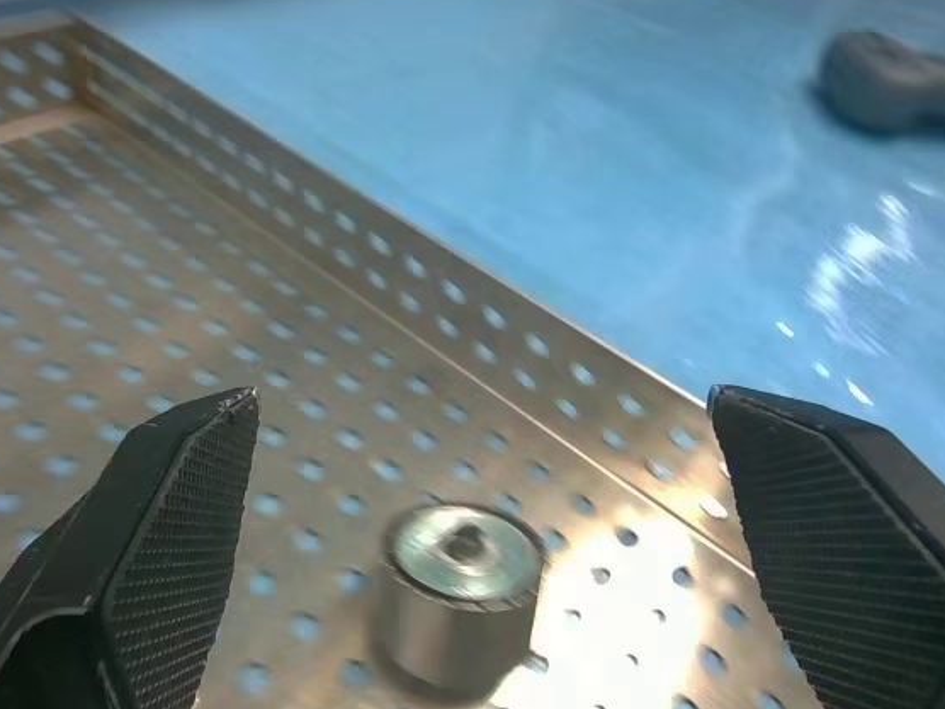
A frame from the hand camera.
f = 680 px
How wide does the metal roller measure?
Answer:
about 4.0 cm
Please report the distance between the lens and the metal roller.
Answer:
about 16.8 cm
